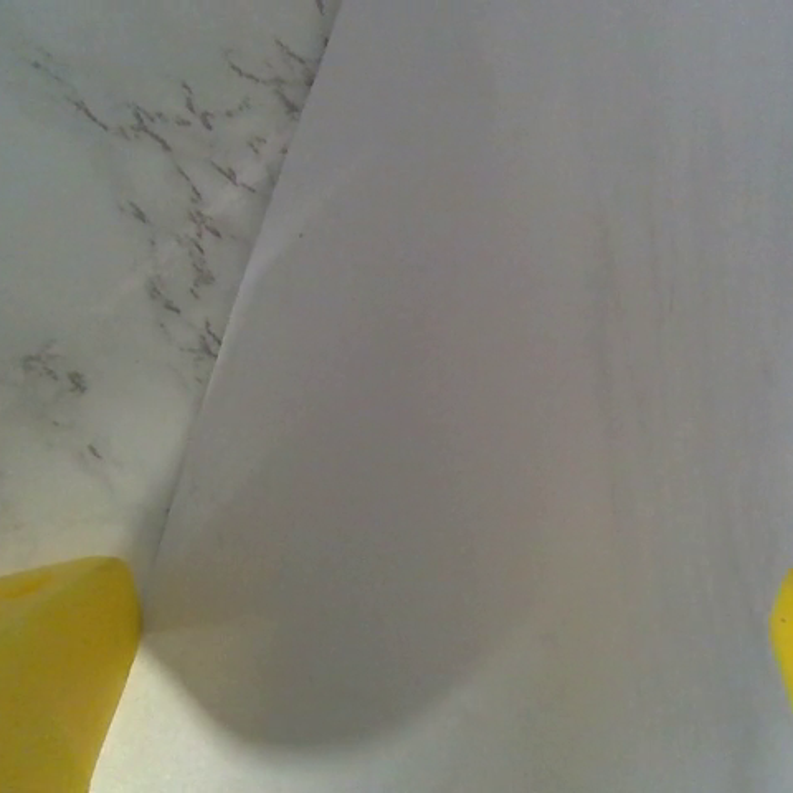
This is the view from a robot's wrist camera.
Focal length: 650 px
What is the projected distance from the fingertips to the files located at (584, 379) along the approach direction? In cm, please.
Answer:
around 3.6 centimetres
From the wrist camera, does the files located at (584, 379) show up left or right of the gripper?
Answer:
right
